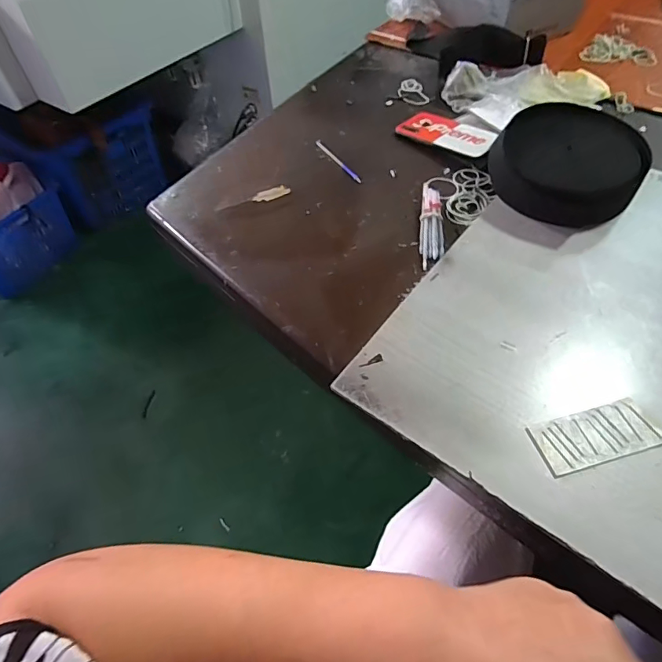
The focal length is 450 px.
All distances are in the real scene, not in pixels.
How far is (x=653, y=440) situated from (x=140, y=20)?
1719mm

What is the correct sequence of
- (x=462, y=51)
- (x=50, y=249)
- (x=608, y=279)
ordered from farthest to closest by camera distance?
(x=50, y=249), (x=462, y=51), (x=608, y=279)

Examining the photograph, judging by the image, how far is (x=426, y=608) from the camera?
0.22 meters

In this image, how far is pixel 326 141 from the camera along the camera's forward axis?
0.73 meters

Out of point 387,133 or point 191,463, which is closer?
point 387,133

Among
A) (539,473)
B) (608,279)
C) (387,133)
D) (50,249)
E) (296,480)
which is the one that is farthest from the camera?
(50,249)

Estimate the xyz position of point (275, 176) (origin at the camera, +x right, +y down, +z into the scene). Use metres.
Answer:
(-0.082, -0.229, 0.673)

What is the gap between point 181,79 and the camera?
1.72m

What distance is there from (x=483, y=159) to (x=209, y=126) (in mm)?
1411

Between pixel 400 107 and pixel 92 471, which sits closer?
pixel 400 107

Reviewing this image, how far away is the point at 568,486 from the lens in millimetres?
385

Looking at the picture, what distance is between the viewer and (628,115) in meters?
0.75

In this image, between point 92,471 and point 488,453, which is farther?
point 92,471

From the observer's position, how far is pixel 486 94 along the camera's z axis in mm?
749

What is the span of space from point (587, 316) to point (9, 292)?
1.72 m

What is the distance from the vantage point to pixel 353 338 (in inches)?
19.68

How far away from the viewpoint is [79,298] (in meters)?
1.48

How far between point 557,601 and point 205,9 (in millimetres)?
1719

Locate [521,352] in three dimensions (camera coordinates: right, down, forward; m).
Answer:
(0.200, 0.022, 0.473)

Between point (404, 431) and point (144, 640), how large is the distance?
0.27 meters

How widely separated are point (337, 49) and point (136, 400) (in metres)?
1.57

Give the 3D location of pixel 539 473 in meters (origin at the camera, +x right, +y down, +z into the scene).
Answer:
(0.182, 0.125, 0.394)

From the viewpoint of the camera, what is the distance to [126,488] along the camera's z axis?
1.20 metres
